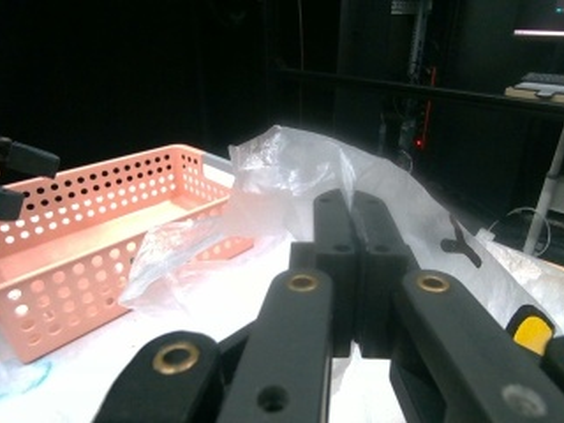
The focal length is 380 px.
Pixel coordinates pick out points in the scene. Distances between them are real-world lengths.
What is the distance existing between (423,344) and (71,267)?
0.323m

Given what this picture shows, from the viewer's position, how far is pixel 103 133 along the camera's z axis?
1190 mm

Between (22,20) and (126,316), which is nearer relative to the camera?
(126,316)

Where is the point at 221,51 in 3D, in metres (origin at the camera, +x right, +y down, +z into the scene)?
(-0.221, -0.590, 1.435)

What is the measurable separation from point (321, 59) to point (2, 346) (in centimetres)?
135.9

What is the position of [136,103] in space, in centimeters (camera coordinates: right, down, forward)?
(-45.1, -34.0, 123.8)

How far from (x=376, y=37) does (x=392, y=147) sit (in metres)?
0.645

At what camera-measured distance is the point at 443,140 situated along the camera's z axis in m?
1.908

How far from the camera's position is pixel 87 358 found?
330 mm

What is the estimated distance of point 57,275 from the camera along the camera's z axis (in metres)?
0.315

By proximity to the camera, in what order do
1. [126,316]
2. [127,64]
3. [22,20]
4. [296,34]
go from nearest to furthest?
1. [126,316]
2. [22,20]
3. [127,64]
4. [296,34]

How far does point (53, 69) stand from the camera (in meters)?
1.036

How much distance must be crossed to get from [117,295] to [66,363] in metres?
0.065

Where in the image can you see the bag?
(295, 166)

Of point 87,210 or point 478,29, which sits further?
point 478,29

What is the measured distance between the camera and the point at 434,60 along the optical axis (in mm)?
1838

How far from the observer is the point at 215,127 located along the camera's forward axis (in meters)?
1.525

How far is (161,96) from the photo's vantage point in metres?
1.296
